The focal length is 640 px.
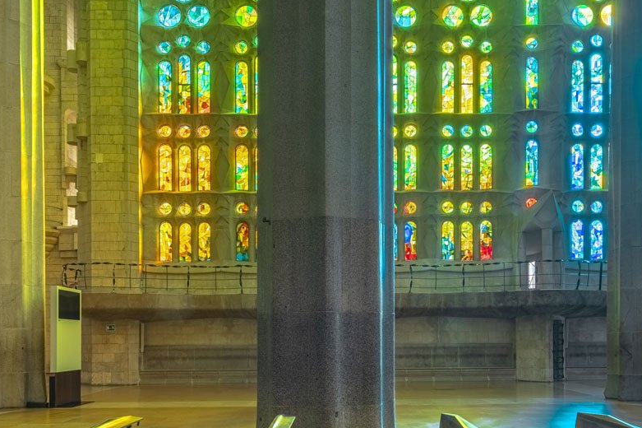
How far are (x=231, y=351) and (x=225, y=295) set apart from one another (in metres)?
3.05

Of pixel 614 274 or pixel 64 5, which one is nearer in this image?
pixel 614 274

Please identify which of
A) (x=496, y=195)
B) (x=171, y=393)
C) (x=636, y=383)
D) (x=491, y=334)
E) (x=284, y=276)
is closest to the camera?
(x=284, y=276)

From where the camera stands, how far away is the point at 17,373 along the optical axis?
43.3 feet

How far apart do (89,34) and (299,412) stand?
20.5 metres

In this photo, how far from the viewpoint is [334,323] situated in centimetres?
697

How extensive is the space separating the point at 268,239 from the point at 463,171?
1966cm

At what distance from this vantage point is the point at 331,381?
22.5 feet

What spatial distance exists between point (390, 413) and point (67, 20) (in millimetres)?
23207

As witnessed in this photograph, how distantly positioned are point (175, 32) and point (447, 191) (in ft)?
40.1

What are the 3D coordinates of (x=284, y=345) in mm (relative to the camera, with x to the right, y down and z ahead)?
(-411, 1490, 7042)

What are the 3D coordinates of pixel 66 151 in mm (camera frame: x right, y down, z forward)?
(-9857, -2319, 25356)

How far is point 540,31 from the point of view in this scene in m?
26.2

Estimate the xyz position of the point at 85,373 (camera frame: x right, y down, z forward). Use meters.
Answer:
(-7.59, 5.19, 20.29)

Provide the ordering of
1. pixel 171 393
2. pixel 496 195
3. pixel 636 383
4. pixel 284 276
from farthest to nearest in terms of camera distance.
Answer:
1. pixel 496 195
2. pixel 171 393
3. pixel 636 383
4. pixel 284 276

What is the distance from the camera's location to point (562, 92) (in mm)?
25714

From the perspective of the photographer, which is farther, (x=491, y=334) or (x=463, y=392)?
(x=491, y=334)

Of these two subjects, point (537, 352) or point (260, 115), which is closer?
point (260, 115)

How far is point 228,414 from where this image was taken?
12.0 metres

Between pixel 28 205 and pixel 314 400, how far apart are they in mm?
9859

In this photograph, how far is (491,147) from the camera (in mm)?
25937

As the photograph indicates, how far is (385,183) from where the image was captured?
307 inches

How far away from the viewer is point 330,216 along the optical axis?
279 inches
